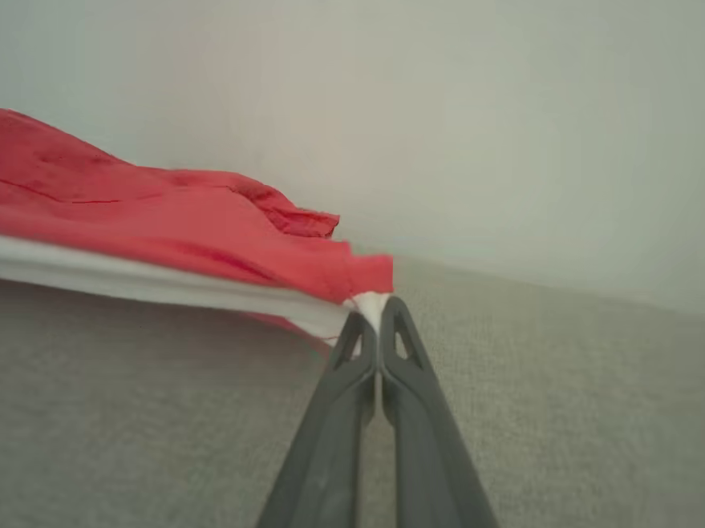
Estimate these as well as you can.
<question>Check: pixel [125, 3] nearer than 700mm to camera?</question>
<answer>yes</answer>
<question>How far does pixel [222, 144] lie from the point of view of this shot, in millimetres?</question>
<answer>456mm, roughly.</answer>
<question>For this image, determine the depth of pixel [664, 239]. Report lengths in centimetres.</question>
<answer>I'd say 37.8cm.</answer>
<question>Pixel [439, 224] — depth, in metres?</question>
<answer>The depth is 0.435m.</answer>
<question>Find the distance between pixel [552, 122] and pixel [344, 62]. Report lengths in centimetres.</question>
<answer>Somewhere around 20.4cm.</answer>
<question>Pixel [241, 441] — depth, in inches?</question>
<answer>It's about 4.9in away.</answer>
